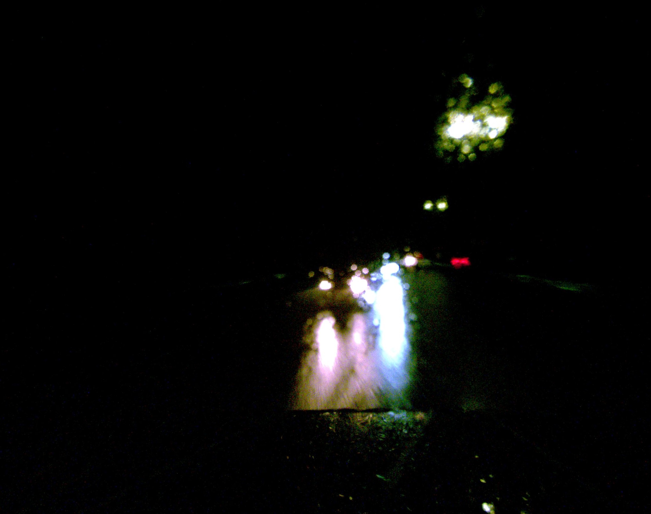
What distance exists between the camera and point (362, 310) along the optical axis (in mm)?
9249

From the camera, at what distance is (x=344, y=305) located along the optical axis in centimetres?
990

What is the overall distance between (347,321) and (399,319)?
2.57 meters

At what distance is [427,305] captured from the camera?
9.42m

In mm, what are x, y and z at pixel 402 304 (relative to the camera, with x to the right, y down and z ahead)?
(2751, 1697, 9999)

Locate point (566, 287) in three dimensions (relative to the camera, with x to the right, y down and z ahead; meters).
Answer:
(6.65, 0.84, 7.54)

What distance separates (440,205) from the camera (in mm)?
46562

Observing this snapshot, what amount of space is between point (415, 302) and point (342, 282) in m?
2.74

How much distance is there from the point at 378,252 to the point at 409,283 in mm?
47320

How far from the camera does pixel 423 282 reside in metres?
18.2

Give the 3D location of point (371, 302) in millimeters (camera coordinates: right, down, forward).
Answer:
(1736, 1733, 10688)

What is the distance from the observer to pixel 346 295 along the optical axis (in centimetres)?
942

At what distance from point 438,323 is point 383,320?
4.56 ft

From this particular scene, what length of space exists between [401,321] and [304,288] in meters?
10.6

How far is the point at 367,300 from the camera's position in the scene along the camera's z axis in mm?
10002

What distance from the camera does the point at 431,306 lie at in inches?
368

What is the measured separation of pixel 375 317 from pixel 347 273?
7.78 feet

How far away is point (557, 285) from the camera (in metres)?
7.93
